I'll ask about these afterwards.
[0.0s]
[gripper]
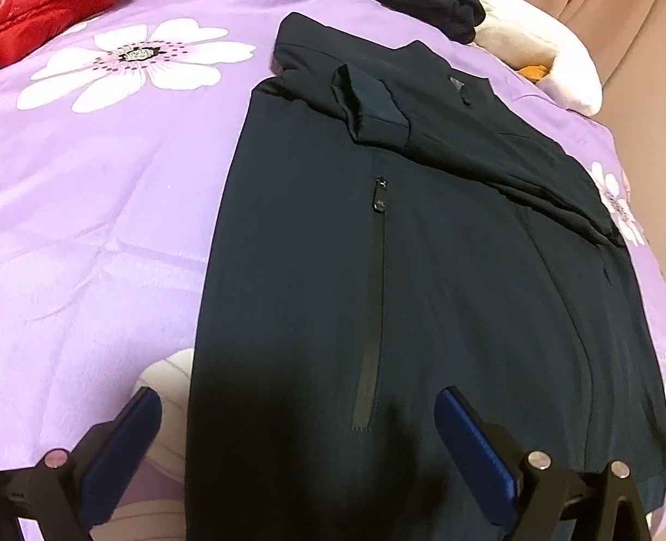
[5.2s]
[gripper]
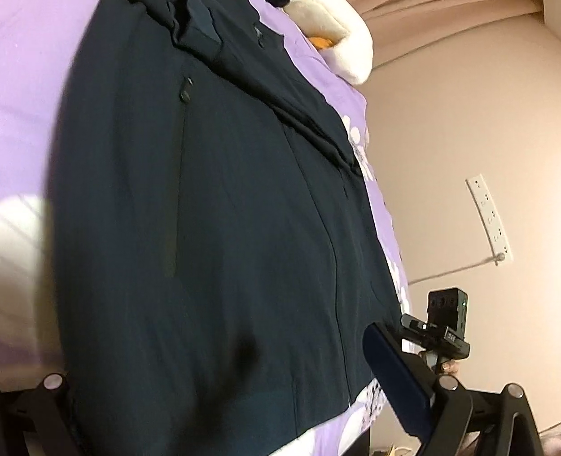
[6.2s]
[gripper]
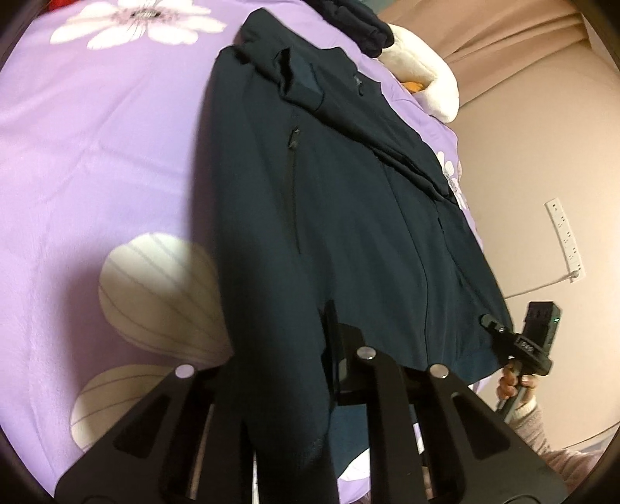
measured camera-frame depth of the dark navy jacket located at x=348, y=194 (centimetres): 21.7
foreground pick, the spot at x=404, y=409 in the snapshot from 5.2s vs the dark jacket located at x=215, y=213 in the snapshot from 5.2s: spot at x=404, y=409 in the snapshot from 5.2s
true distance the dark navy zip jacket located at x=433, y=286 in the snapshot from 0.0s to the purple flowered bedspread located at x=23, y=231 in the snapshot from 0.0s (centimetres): 24.5
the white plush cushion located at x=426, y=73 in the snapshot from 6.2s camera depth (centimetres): 60.4
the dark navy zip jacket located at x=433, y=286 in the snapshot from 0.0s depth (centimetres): 18.6
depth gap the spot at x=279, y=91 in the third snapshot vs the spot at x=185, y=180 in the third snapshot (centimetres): 9.4
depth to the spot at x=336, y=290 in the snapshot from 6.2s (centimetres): 15.8
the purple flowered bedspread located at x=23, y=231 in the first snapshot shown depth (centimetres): 13.3
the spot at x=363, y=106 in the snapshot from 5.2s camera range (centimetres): 96.8
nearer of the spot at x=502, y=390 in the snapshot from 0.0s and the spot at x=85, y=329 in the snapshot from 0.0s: spot at x=85, y=329 in the snapshot from 0.0s
